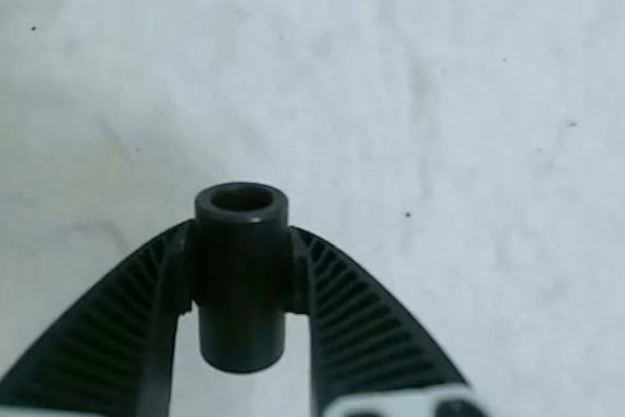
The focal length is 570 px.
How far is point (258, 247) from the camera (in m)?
0.115
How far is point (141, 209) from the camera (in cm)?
14.7
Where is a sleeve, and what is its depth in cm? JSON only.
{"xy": [241, 279], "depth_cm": 11.6}
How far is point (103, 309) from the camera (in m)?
0.101
